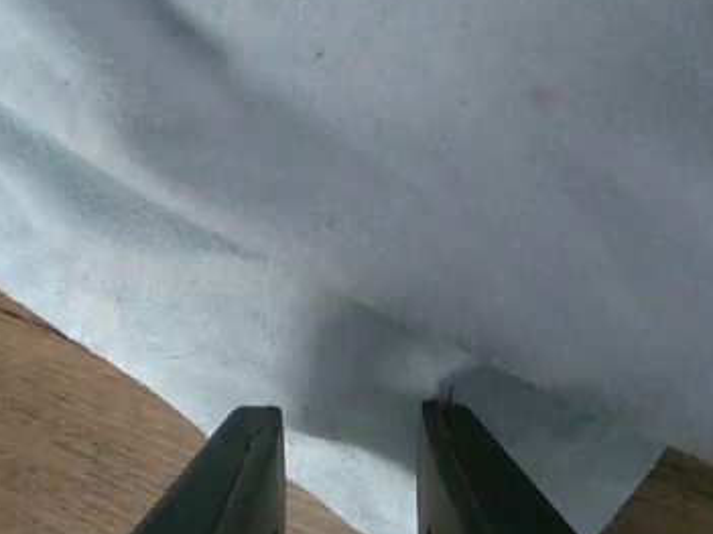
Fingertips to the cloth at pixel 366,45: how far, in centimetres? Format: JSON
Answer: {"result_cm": 4.8}
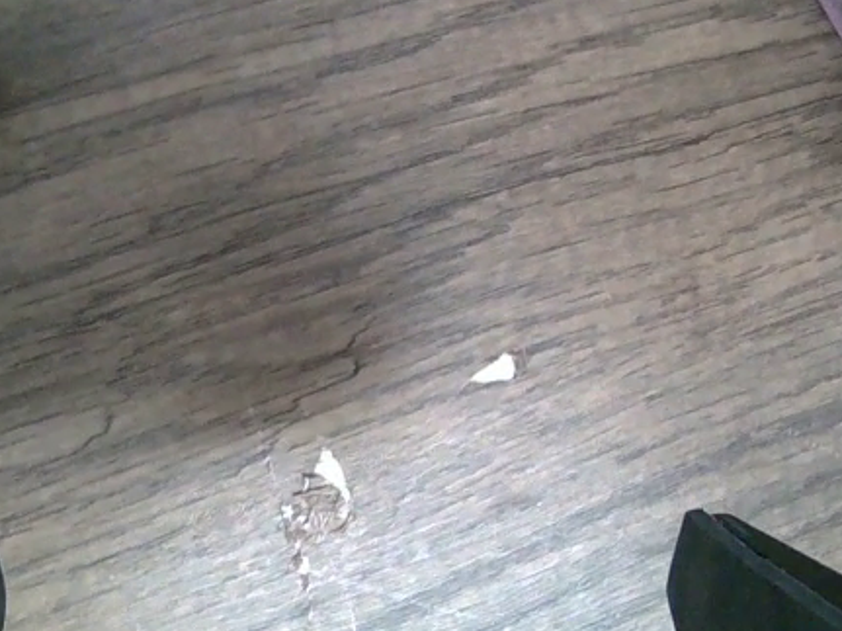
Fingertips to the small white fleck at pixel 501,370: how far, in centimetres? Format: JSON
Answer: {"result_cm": 6.3}
